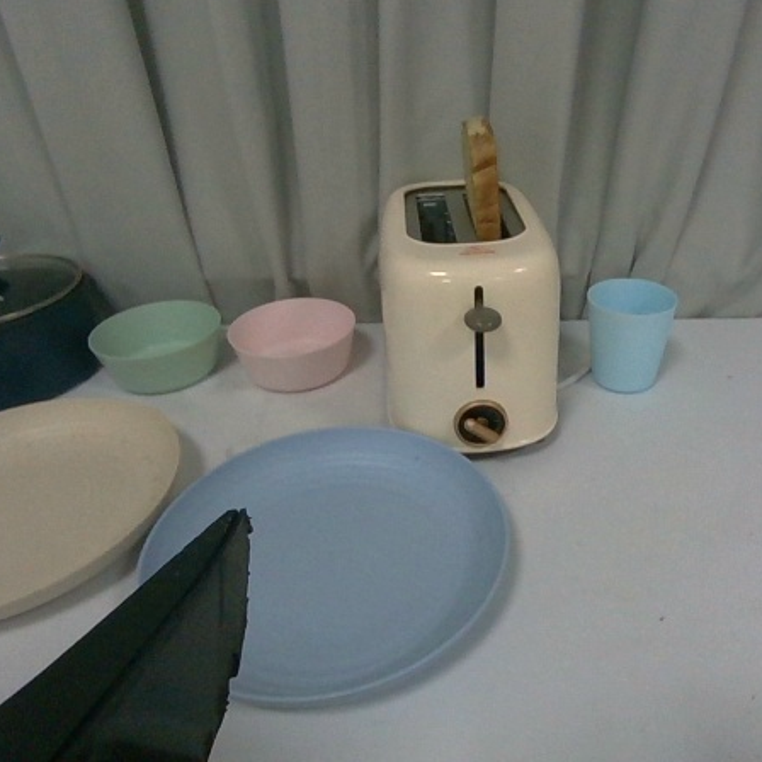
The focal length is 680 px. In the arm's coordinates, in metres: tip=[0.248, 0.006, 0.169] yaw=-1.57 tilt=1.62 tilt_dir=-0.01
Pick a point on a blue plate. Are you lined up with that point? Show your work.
Blue plate: pixel (380, 541)
Spot straight below the gripper: below the image
Error right in the image ≈ -0.056 m
Error up in the image ≈ 0.260 m
Image right, in the arm's axes = (cos(yaw), sin(yaw)) = (cos(-1.57), sin(-1.57)) = (0.001, -1.000)
Image up, in the arm's axes = (-sin(yaw), cos(yaw)) = (1.000, 0.001)
Move = error right * image right + error up * image up = -0.056 * (0.001, -1.000) + 0.260 * (1.000, 0.001) = (0.260, 0.056) m
Goal = tip + move = (0.248, 0.006) + (0.260, 0.056) = (0.508, 0.062) m
Length of the move = sqrt(0.260^2 + 0.056^2) = 0.266 m
Lined up (within 0.02 m)? 0.266 >= 0.02, so no
